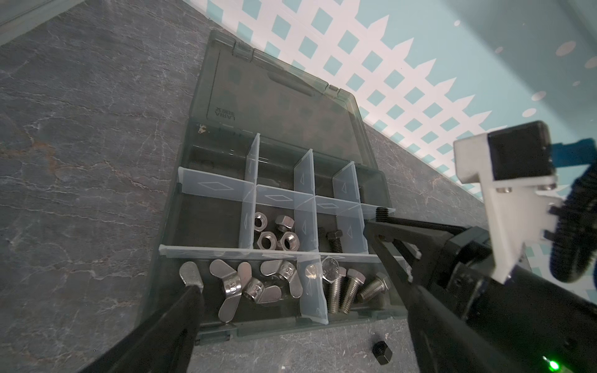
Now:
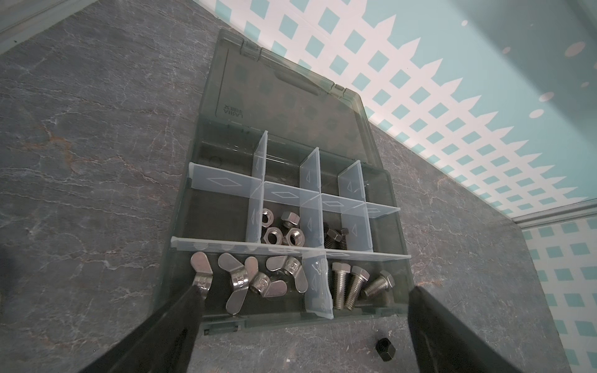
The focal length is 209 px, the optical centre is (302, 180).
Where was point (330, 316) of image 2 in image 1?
[325, 321]
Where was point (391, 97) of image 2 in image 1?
[386, 97]
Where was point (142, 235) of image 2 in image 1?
[131, 243]
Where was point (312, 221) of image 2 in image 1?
[307, 224]
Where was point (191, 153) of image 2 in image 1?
[181, 157]
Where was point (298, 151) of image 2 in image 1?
[291, 153]
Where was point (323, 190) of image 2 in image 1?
[317, 192]
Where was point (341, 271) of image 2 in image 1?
[337, 275]
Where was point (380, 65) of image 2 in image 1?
[374, 65]
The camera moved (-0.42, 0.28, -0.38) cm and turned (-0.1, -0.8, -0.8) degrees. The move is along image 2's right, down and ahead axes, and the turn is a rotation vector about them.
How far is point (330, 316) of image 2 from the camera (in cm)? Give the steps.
Same point in image 1: (325, 321)
Lens distortion: small, but non-square pixels can throw off triangulation
Depth by eye ≈ 20.4 cm
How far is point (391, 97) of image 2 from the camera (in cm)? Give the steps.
Same point in image 1: (386, 97)
Lens distortion: small
Corrected for the turn = (386, 97) rotated by (0.1, 0.8, 0.8) degrees = (391, 97)
Parallax in x = 391 - 391 = 0 px, too small to triangulate
Depth by eye ≈ 46.9 cm
